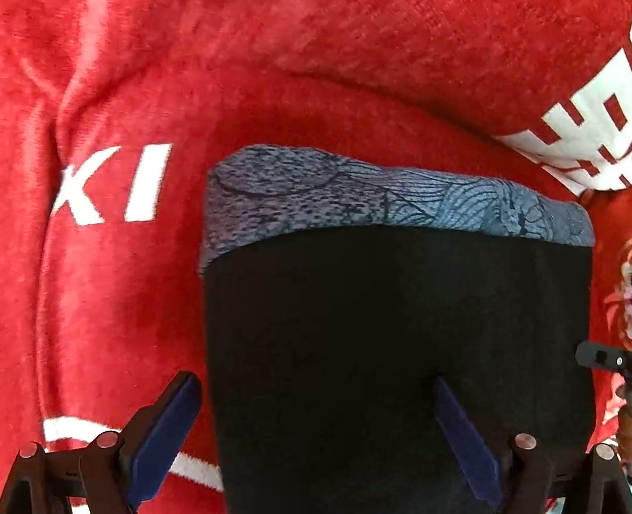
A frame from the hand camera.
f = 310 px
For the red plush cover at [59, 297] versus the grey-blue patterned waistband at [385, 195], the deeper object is the red plush cover.
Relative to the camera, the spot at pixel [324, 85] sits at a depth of 19.3 cm.
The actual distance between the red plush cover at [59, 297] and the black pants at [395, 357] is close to 17.5 cm.
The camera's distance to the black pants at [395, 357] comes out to 10.9 cm.
